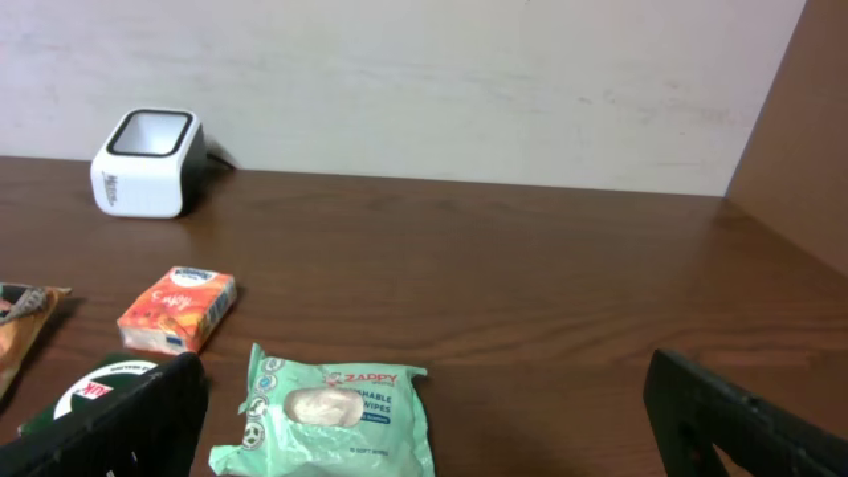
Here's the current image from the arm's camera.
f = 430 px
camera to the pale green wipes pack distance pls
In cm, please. 23 centimeters.
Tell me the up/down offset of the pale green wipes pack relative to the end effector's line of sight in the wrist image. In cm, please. Down 12 centimeters.
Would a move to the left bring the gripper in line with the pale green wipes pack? Yes.
